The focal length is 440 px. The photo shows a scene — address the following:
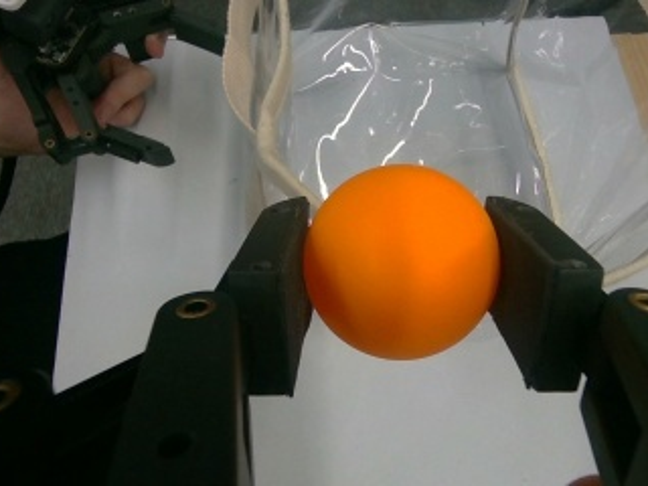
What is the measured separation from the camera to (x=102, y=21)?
30.8 cm

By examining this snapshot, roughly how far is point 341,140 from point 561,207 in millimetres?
195

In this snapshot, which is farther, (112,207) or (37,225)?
(37,225)

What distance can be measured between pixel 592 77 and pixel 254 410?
1.356 ft

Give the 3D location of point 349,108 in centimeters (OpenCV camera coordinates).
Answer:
(2.3, -12.1, 39.4)

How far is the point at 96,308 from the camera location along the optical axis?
35.2 cm

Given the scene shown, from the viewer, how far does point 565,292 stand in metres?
0.072

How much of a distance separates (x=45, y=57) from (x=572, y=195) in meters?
0.395

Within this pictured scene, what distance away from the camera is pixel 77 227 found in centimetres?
37.4

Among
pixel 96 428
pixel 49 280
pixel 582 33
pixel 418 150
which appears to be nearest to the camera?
pixel 96 428

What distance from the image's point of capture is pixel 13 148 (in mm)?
363

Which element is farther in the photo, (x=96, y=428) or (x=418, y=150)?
(x=418, y=150)

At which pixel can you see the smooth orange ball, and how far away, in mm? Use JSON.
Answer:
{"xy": [401, 260], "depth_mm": 86}

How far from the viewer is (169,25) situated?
1.072 ft

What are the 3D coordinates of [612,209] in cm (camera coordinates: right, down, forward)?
(24.3, -2.8, 34.7)

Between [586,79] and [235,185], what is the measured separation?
335 millimetres

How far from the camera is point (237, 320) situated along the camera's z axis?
74 mm

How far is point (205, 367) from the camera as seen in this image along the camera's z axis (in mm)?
62
